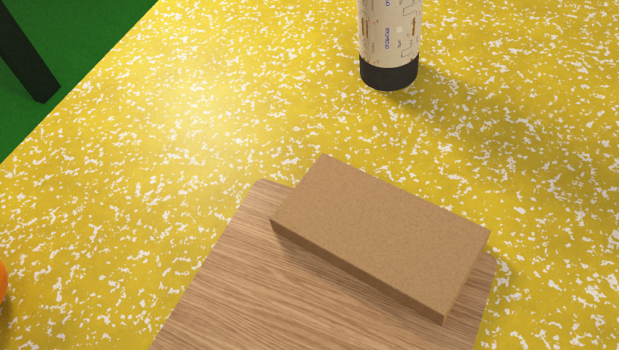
Measured from the camera, point x=113, y=9 sits behind the box near x=382, y=235 by 185cm.
A straight line from the box near x=382, y=235 to point x=286, y=206 would be 10cm long.
From the viewpoint of this photo, point x=20, y=305 is 53cm away.
Point x=225, y=247 and point x=113, y=9 are 215cm apart.
Between point x=588, y=343 and point x=41, y=219, the distance is 58cm.
The z-distance from the camera to point x=287, y=220 is 52cm.
Of the pair point x=41, y=219 and point x=588, y=343, the one farther out is point x=41, y=219.
Seen from the camera, point x=286, y=206 lies at a depth of 53cm.
